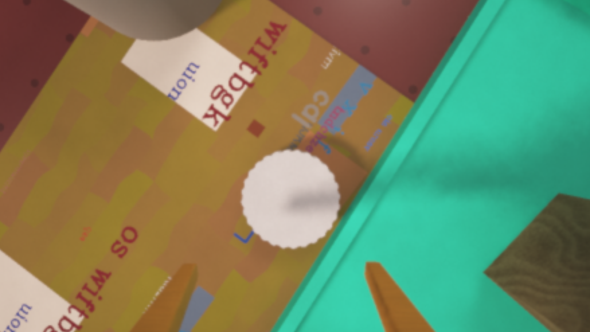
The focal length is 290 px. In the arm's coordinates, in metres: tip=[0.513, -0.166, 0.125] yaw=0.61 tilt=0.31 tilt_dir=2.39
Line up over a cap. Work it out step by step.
Cap: pixel (290, 198)
Where the gripper would land: (286, 235)
Offset right in the picture ≈ 0.002 m
Offset up in the picture ≈ 0.018 m
Picture right, in the arm's axes = (cos(yaw), sin(yaw)) = (cos(0.61), sin(0.61)) = (0.820, 0.573)
Picture up, in the arm's axes = (-sin(yaw), cos(yaw)) = (-0.573, 0.820)
Move = offset right · picture right + offset up · picture up = 0.002 · (0.820, 0.573) + 0.018 · (-0.573, 0.820) = (-0.009, 0.016) m
Goal = tip + move = (0.513, -0.166) + (-0.009, 0.016) = (0.504, -0.150) m
Length of the move = √((-0.009)² + 0.016²) = 0.018 m
Lined up before moving (within 0.02 m)? 0.018 < 0.02, so yes
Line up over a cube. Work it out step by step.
Cube: pixel (574, 278)
Where the gripper would land: (286, 235)
Offset right in the picture ≈ 0.116 m
Offset up in the picture ≈ -0.009 m
Picture right, in the arm's axes = (cos(yaw), sin(yaw)) = (cos(0.61), sin(0.61)) = (0.820, 0.573)
Picture up, in the arm's axes = (-sin(yaw), cos(yaw)) = (-0.573, 0.820)
Move = offset right · picture right + offset up · picture up = 0.116 · (0.820, 0.573) + (-0.009) · (-0.573, 0.820) = (0.100, 0.059) m
Goal = tip + move = (0.513, -0.166) + (0.100, 0.059) = (0.613, -0.107) m
Length of the move = √(0.100² + 0.059²) = 0.116 m
Lined up before moving (within 0.02 m)? 0.116 ≥ 0.02, so no
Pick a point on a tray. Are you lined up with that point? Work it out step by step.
Tray: pixel (475, 198)
Where the gripper would land: (286, 235)
Offset right in the picture ≈ 0.100 m
Offset up in the picture ≈ 0.016 m
Picture right, in the arm's axes = (cos(yaw), sin(yaw)) = (cos(0.61), sin(0.61)) = (0.820, 0.573)
Picture up, in the arm's axes = (-sin(yaw), cos(yaw)) = (-0.573, 0.820)
Move = offset right · picture right + offset up · picture up = 0.100 · (0.820, 0.573) + 0.016 · (-0.573, 0.820) = (0.073, 0.070) m
Goal = tip + move = (0.513, -0.166) + (0.073, 0.070) = (0.586, -0.096) m
Length of the move = √(0.073² + 0.070²) = 0.101 m
Lined up (within 0.02 m)? 0.101 ≥ 0.02, so no
